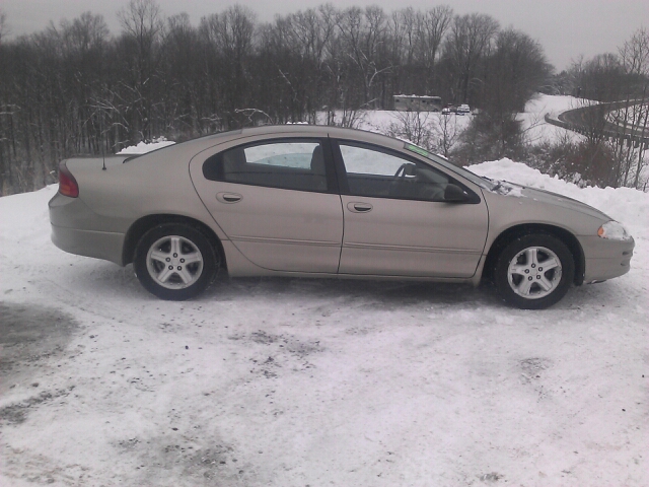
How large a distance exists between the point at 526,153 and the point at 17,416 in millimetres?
33108

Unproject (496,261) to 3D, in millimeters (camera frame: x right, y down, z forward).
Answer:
(1503, 155, 4906)

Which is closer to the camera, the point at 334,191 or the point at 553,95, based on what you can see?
the point at 334,191

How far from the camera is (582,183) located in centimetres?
1727

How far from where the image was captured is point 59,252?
20.2 feet

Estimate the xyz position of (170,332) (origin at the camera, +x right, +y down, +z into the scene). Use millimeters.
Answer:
(-1167, 674, 4262)

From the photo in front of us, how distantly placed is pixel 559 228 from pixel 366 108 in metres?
42.6

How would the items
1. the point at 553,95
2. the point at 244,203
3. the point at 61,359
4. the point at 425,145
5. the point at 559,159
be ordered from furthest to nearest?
the point at 553,95 > the point at 425,145 > the point at 559,159 > the point at 244,203 > the point at 61,359

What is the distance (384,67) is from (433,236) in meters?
75.0

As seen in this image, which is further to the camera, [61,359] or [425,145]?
[425,145]

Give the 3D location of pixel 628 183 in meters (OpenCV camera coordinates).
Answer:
(11.67, -2.32, 21.56)

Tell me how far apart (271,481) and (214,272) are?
8.13ft

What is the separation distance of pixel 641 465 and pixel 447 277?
2.30 m

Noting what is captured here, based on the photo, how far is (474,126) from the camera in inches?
1585

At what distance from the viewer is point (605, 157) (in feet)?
72.1

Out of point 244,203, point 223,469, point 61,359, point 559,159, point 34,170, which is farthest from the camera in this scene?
point 34,170

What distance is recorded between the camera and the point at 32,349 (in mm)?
3898

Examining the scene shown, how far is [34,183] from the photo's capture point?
142 feet

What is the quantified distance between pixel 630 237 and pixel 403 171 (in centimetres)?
220

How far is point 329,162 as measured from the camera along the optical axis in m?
4.86

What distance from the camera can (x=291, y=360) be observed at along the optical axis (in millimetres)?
3861

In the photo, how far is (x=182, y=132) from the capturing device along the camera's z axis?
56.0m
